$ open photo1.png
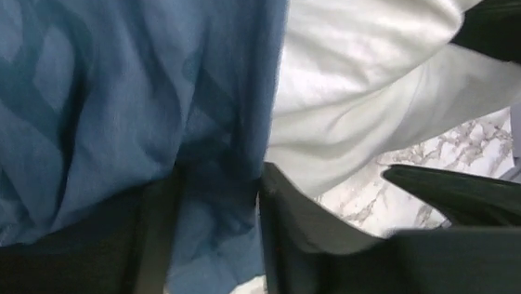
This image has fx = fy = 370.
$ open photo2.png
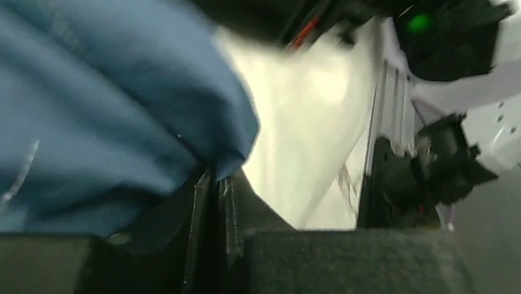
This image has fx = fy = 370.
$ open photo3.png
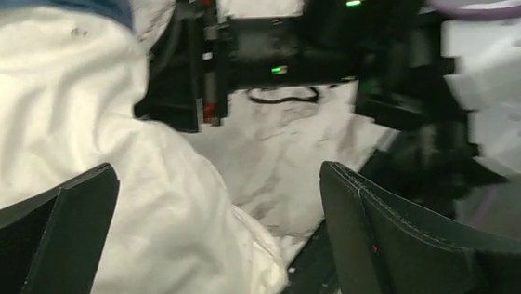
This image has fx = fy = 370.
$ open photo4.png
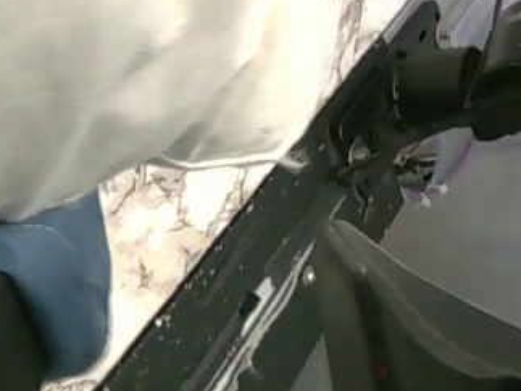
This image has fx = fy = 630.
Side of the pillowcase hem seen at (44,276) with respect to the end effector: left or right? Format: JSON {"answer": "left"}
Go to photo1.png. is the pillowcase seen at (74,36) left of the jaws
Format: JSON {"answer": true}
